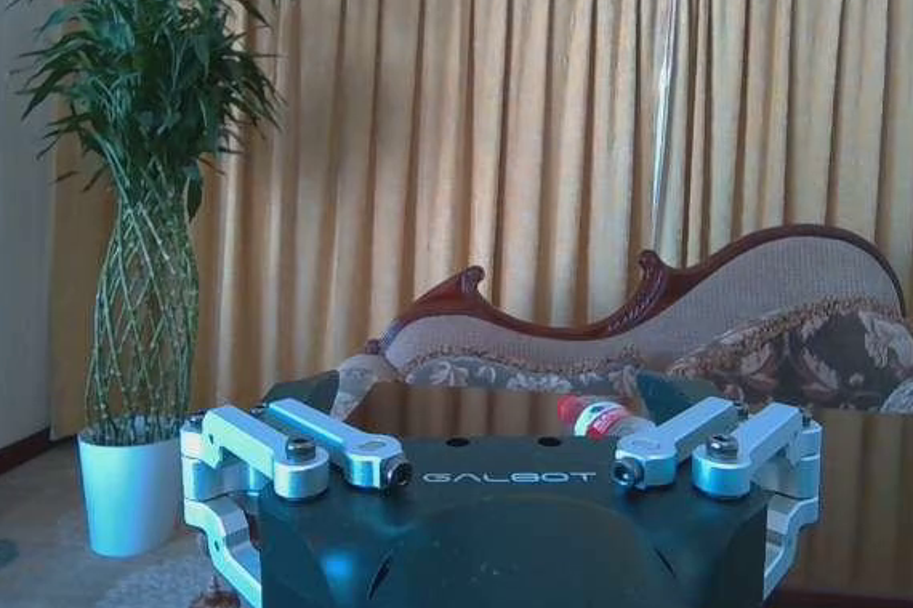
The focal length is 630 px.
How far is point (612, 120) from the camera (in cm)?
253.6
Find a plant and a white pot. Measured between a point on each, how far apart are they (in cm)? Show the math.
Plant: at (154, 77), depth ≈ 184.2 cm
White pot: at (132, 480), depth ≈ 186.5 cm
Gap in the image plane ≈ 120.0 cm
Depth gap = 186.5 − 184.2 = 2.3 cm
Total distance = √(gap in the image plane² + depth gap²) = √(120.0² + 2.3²) = 120.0 cm
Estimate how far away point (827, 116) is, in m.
2.523
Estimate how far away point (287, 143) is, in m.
2.617
